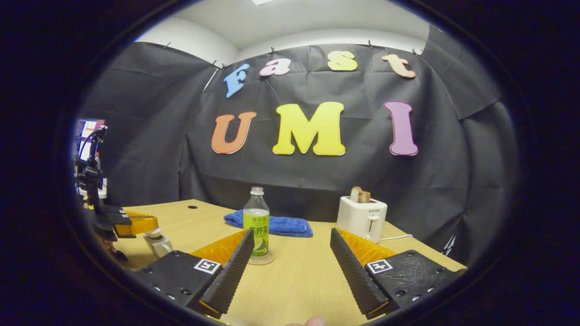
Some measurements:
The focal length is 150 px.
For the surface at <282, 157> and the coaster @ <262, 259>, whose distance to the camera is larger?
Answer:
the surface at <282, 157>
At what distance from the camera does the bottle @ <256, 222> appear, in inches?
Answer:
11.9 in
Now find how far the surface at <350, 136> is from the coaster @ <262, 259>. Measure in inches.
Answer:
25.5 in
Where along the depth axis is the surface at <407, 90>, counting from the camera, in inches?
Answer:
21.9 in
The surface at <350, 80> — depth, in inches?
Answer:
28.6 in
